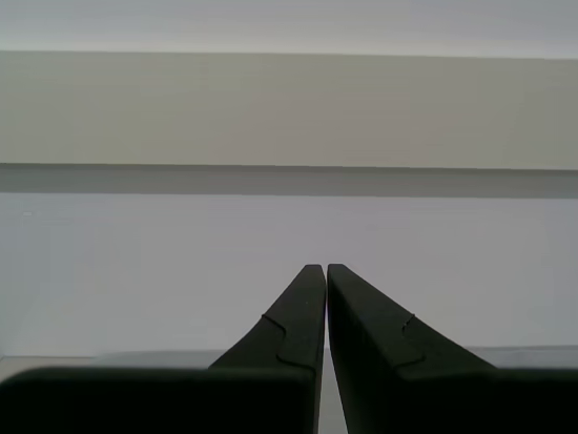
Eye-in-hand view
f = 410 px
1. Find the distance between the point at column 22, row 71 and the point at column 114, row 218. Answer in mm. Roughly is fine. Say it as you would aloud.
one hundred ninety millimetres
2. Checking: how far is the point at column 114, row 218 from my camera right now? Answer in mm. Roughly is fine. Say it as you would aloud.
four hundred ninety-nine millimetres
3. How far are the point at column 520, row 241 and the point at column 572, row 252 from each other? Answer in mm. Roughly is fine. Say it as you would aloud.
seventy-seven millimetres
